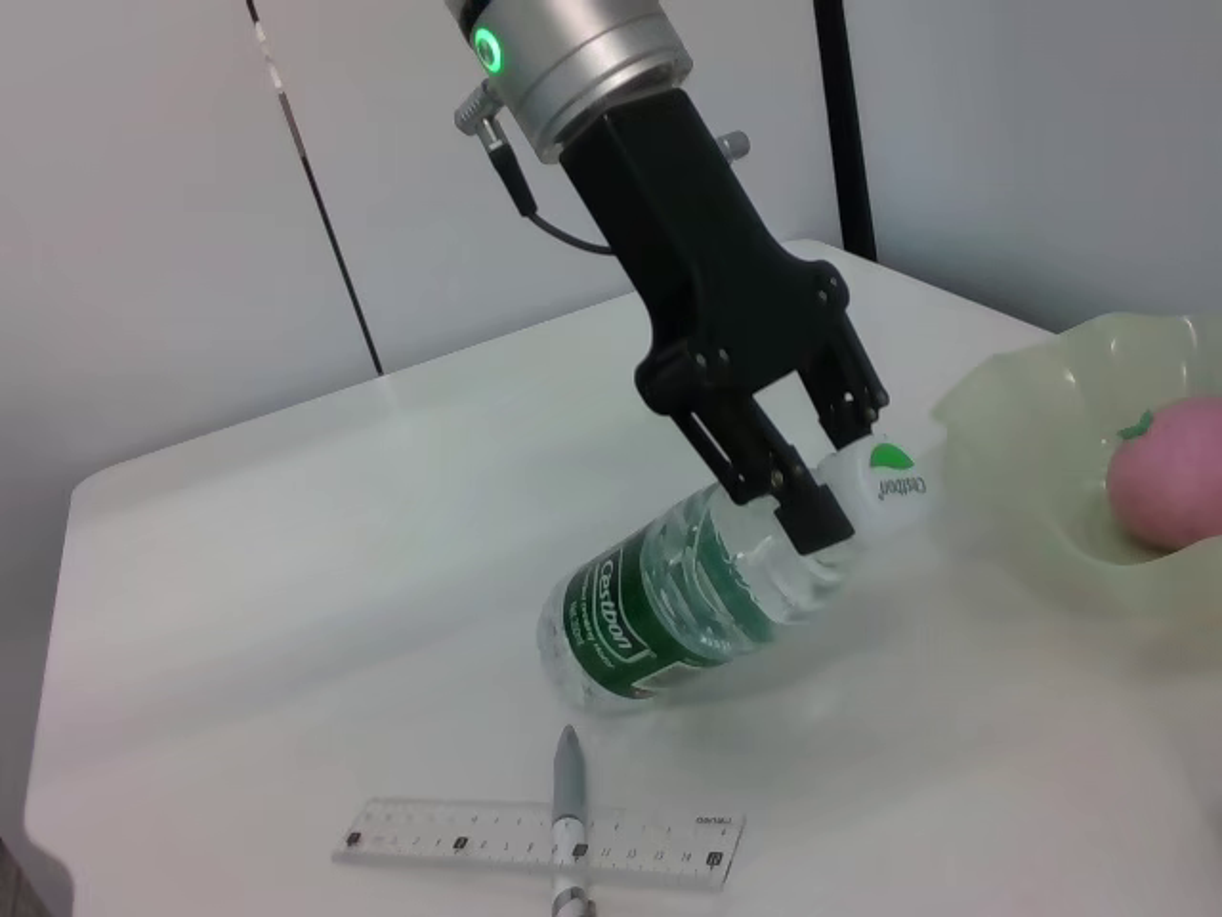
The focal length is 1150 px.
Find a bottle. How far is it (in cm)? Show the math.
Pixel: (711, 583)
Opposite edges: (696, 495), (775, 639)
Span in pixels = √((775 − 696)² + (639 − 495)²) = 164 px
Actual span ≈ 5.6 cm
Distance = focal length × actual span ÷ span in pixels = 1150 × 5.6 ÷ 164 = 39.3 cm
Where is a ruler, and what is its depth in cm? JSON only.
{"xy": [634, 849], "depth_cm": 40.3}
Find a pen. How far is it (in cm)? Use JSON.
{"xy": [569, 849], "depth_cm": 40.1}
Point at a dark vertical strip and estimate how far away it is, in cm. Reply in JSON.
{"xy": [863, 224], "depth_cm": 95.8}
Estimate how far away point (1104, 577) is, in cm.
44.2
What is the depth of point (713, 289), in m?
0.343
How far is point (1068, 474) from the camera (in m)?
0.539
